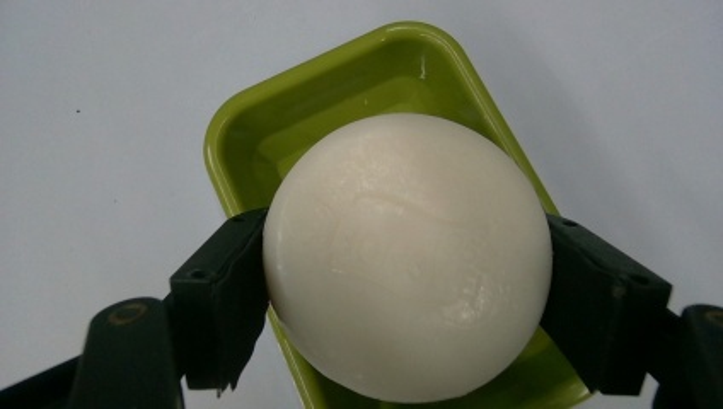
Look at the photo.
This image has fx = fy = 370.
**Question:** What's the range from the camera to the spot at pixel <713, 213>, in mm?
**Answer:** About 142 mm.

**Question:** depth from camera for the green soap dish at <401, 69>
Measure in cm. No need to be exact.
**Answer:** About 14 cm.

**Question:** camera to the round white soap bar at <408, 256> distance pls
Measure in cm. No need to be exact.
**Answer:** About 7 cm.

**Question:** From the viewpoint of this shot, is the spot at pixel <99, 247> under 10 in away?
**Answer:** Yep.

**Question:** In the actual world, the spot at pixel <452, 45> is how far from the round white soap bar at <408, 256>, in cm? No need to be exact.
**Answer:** About 8 cm.

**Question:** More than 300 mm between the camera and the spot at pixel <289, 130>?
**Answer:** Nope.

